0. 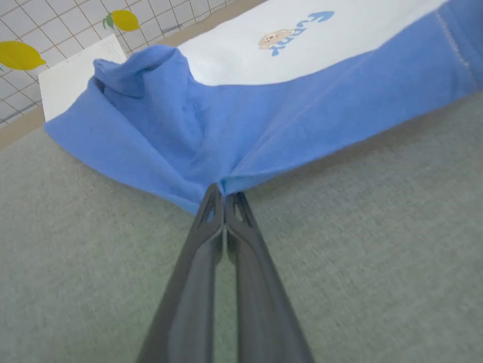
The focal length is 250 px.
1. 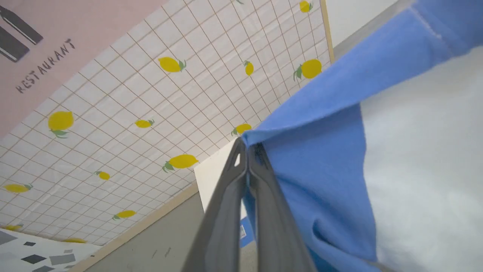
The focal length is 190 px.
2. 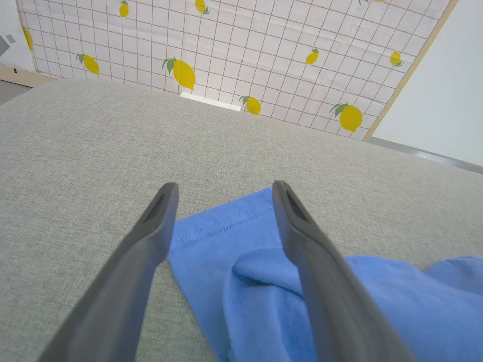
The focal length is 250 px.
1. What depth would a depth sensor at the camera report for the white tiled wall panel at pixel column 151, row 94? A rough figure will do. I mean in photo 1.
From the lens, the white tiled wall panel at pixel column 151, row 94 is about 524 millimetres away.
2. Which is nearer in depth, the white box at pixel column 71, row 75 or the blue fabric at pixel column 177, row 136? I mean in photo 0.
Measured from the camera, the closer of the white box at pixel column 71, row 75 and the blue fabric at pixel column 177, row 136 is the blue fabric.
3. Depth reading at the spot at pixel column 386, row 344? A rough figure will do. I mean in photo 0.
From the lens, the spot at pixel column 386, row 344 is about 109 millimetres away.
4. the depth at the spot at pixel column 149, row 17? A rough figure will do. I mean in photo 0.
The distance from the camera to the spot at pixel column 149, row 17 is 594 millimetres.
